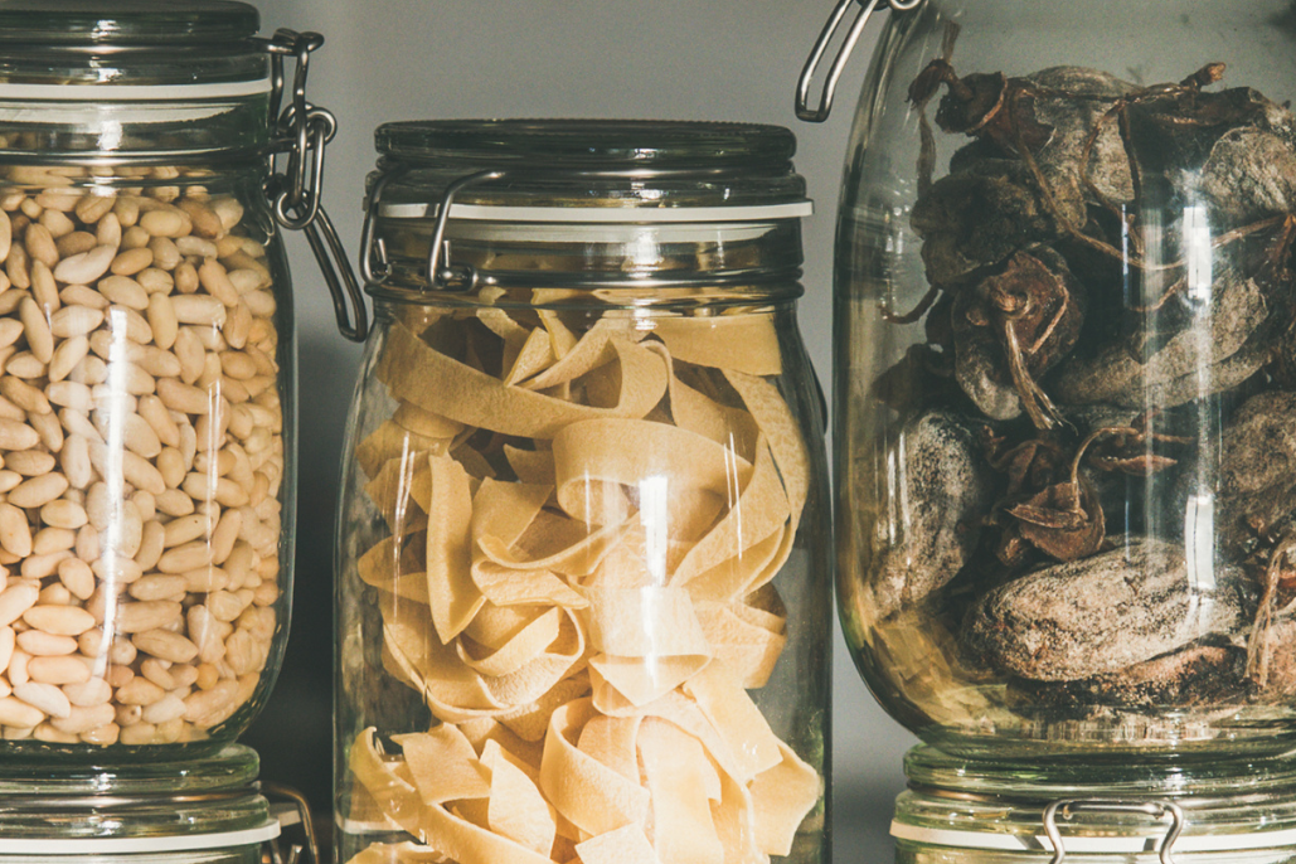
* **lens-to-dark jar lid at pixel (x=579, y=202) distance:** 33.2 in.
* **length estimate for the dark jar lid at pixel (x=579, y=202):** 3.7 in.
